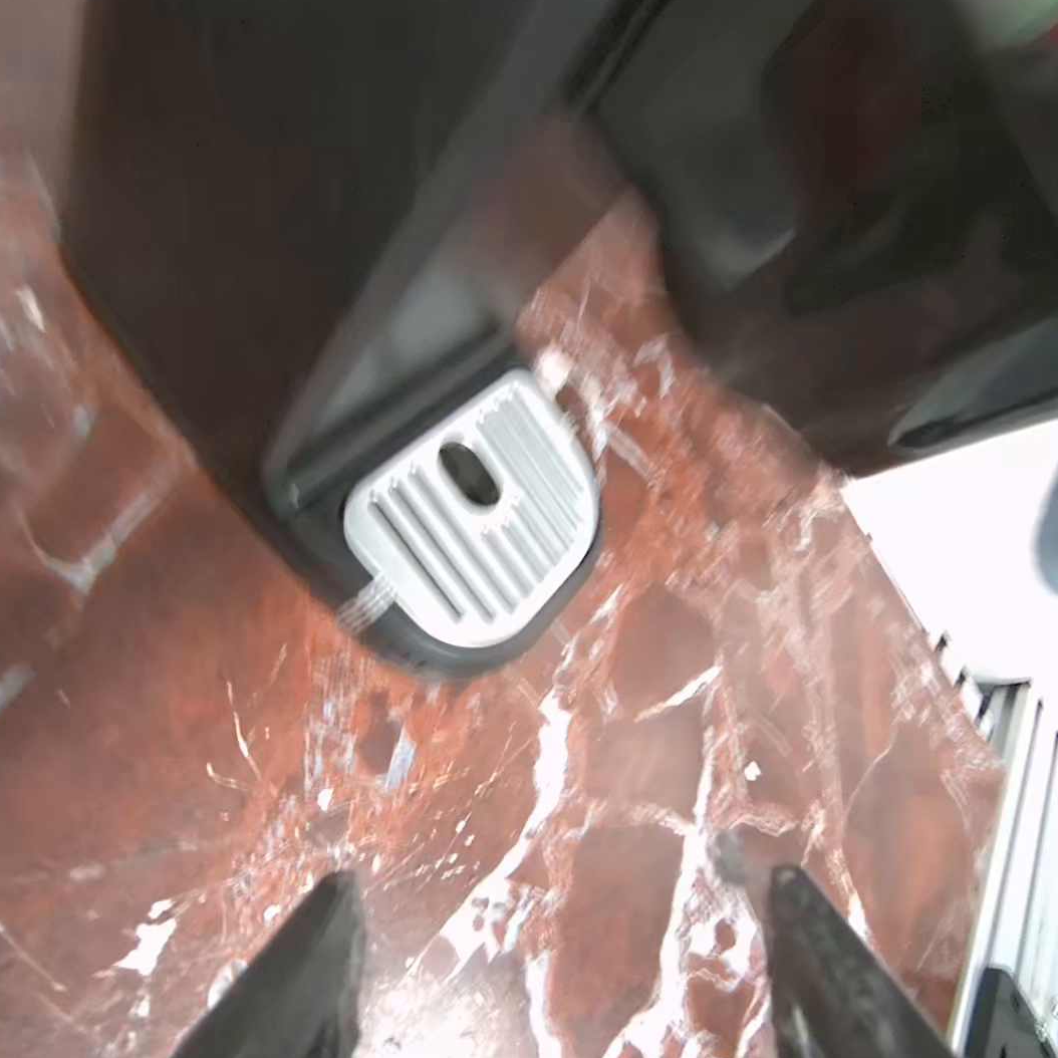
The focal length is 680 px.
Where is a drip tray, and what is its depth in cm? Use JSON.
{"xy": [471, 517], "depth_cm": 23.6}
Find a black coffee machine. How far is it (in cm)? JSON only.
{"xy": [370, 107], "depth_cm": 11.4}
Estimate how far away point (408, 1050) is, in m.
0.200
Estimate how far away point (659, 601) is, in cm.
31.4
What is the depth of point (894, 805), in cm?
38.0
